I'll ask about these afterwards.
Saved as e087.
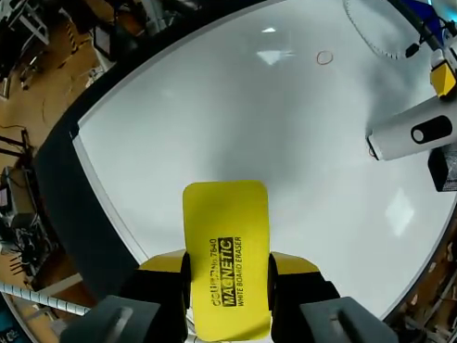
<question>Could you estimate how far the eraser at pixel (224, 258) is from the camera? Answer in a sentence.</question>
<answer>Seen from the camera, the eraser at pixel (224, 258) lies at a depth of 9.3 cm.</answer>
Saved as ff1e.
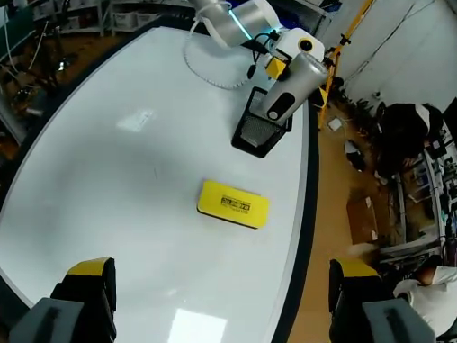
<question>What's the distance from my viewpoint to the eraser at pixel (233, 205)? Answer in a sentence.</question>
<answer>The eraser at pixel (233, 205) is at a depth of 28.2 cm.</answer>
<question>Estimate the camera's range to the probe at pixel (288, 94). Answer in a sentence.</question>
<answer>From the viewpoint of this photo, the probe at pixel (288, 94) is 23.3 cm away.</answer>
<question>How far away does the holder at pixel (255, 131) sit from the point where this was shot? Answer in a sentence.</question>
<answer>Measured from the camera, the holder at pixel (255, 131) is 31.2 cm away.</answer>
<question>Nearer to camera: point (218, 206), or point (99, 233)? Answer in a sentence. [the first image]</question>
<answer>Of point (218, 206) and point (99, 233), nearest the camera position is point (218, 206).</answer>
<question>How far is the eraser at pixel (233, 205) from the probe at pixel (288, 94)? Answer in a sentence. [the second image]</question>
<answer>The direct distance between the eraser at pixel (233, 205) and the probe at pixel (288, 94) works out to 17.9 cm.</answer>
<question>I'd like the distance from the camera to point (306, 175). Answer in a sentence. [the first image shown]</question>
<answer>Point (306, 175) appears at a camera distance of 21.9 cm.</answer>
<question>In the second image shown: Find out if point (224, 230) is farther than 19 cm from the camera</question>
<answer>yes</answer>
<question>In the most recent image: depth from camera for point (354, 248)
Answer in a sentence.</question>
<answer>The estimated depth of point (354, 248) from the camera is 125.4 cm.</answer>
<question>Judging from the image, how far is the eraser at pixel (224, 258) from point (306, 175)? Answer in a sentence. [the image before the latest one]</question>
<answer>The distance of the eraser at pixel (224, 258) from point (306, 175) is about 16.3 cm.</answer>
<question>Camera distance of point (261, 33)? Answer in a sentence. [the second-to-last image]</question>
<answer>Point (261, 33) appears at a camera distance of 24.4 cm.</answer>
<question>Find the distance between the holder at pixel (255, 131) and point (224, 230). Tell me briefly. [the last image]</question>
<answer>Straight-line distance, the holder at pixel (255, 131) to point (224, 230): 16.9 cm.</answer>
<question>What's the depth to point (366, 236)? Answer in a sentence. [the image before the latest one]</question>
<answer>In camera coordinates, point (366, 236) has a depth of 20.8 cm.</answer>
